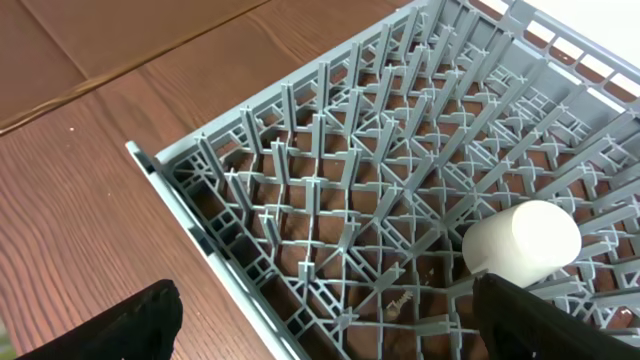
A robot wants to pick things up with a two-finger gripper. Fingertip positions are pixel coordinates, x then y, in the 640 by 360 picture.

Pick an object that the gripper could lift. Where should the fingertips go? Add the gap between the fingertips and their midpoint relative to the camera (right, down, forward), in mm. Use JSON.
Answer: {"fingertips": [[488, 160], [511, 179]], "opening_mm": 35, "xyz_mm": [219, -14, 400]}

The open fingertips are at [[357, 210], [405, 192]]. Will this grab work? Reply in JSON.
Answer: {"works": false, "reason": "blocked"}

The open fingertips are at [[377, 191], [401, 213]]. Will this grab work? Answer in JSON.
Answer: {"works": true}

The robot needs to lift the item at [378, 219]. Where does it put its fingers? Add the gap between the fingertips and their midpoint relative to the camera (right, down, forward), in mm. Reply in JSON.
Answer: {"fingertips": [[370, 197], [394, 222]], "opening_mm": 39, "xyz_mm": [67, 33, 368]}

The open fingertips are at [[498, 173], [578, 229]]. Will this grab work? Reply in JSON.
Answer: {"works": false, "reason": "slips"}

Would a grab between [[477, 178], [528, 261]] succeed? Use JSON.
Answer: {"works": false, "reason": "finger_hits_object"}

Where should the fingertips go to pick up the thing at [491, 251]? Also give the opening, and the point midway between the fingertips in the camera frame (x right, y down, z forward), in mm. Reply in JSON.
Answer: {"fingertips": [[493, 201], [552, 288]], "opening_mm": 87, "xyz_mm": [181, 56, 294]}

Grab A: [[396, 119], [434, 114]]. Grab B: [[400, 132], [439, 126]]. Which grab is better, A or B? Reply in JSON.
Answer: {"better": "A", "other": "slips"}

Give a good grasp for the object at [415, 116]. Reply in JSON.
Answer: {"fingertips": [[402, 113], [428, 127]]}

